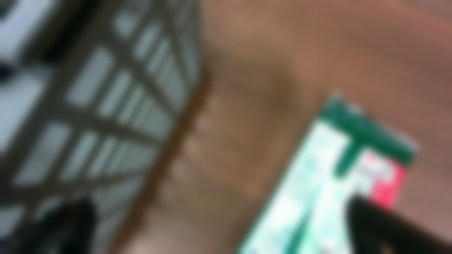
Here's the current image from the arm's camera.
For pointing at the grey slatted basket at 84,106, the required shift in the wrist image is up.
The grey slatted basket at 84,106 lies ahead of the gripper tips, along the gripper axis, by 3.8 centimetres.
